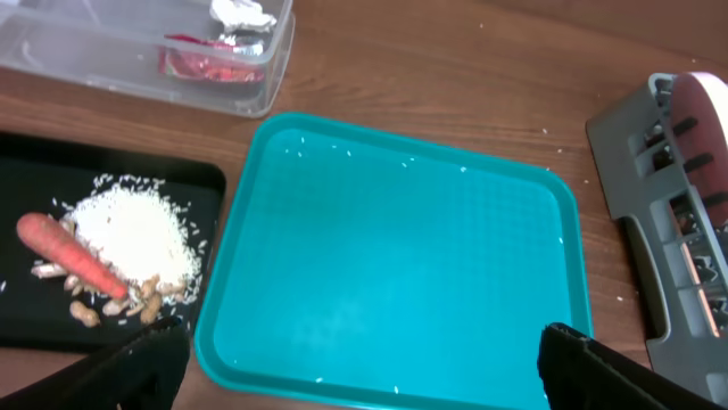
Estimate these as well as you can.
[request] does the gripper need to shift right to line up with the teal tray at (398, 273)
Write 1 for yes and 0 for no.
[reply] 1
[request] How far is the carrot displaced sideways from the gripper fingers, in inches? Positive means right.
[reply] -11
[request] With 10 in more along my pointing direction, would I still be short of the carrot? Write 1 for yes and 0 for no.
[reply] 0
